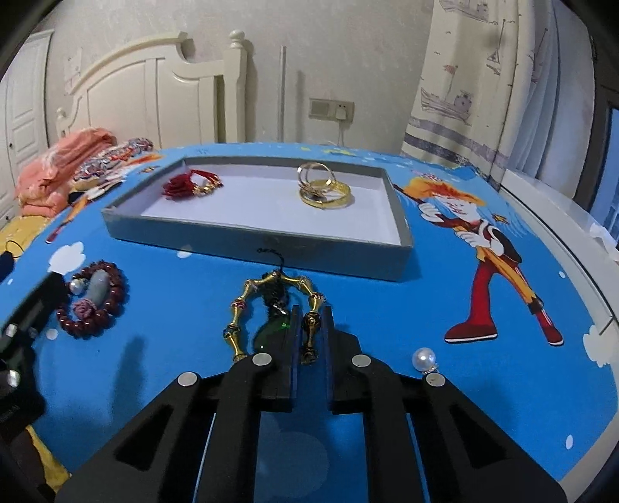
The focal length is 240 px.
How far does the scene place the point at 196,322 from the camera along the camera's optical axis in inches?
5.23

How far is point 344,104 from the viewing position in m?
0.788

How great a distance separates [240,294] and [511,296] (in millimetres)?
233

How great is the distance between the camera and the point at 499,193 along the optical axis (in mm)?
367

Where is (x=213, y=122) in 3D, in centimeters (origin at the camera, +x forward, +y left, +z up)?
(82.3, 40.9, 55.4)

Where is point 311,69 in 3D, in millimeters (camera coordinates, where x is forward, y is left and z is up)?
(712, 0, 713)

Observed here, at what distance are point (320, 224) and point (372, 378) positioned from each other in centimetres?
17.1

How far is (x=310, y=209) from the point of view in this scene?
0.243 meters

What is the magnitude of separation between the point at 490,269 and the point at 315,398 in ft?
0.665

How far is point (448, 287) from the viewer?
0.552 ft

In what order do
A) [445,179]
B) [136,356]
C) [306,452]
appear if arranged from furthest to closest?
[445,179] > [136,356] > [306,452]

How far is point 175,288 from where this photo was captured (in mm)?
152

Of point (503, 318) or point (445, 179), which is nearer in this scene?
point (503, 318)

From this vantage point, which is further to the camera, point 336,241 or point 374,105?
point 374,105

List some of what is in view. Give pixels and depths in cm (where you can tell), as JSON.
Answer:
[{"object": "gold bamboo-link bracelet", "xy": [236, 315]}, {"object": "loose pearl", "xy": [422, 359], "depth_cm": 11.2}, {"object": "grey tray", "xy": [255, 243], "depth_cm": 16.4}]

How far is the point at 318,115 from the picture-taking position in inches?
32.63

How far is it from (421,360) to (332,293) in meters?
0.073

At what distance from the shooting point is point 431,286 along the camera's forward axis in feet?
0.550
